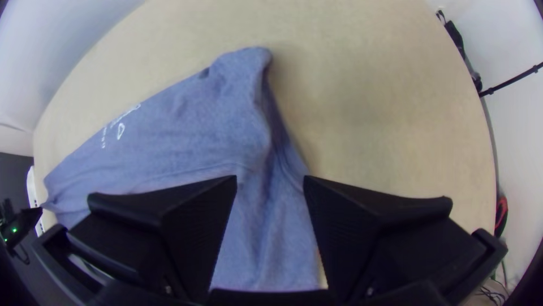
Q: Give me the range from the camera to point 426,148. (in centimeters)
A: 16.4 cm.
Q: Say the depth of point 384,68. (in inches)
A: 7.1 in.
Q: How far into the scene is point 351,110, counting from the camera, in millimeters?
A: 180 mm.
